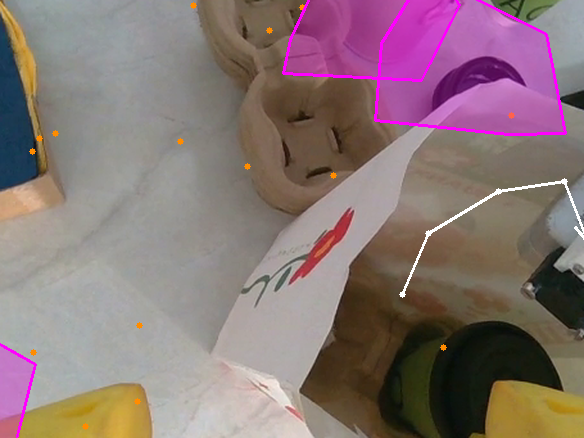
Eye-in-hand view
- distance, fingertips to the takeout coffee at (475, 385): 0.22 m
